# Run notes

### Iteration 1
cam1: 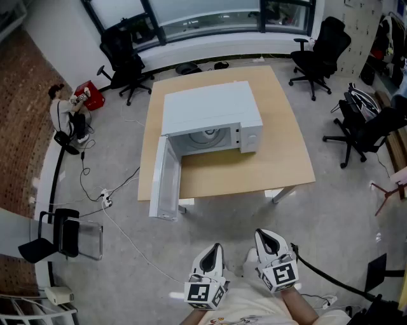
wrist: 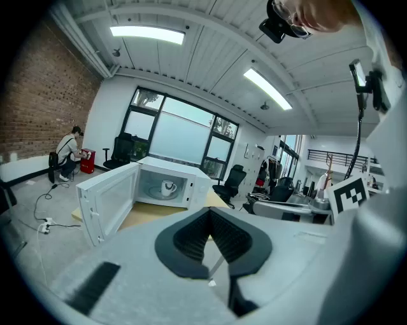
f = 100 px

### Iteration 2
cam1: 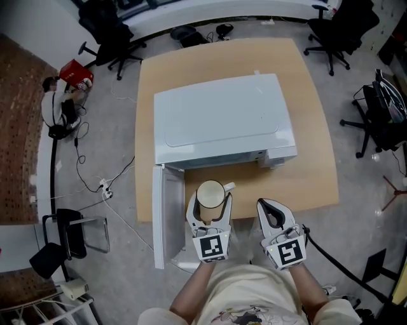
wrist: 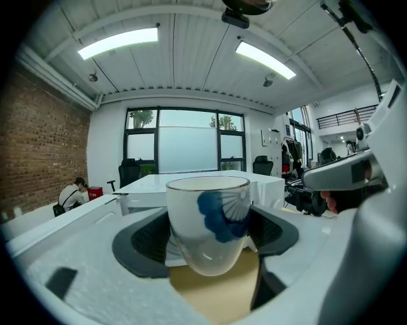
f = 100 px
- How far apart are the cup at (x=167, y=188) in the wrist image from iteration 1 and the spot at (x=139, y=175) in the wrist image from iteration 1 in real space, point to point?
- 0.20 metres
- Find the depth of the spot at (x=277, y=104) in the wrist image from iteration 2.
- 2.48 metres
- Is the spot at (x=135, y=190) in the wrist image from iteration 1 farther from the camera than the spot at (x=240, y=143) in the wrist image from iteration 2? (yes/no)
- No
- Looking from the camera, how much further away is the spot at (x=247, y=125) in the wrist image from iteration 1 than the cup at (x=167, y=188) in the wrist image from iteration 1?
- 2.49 metres
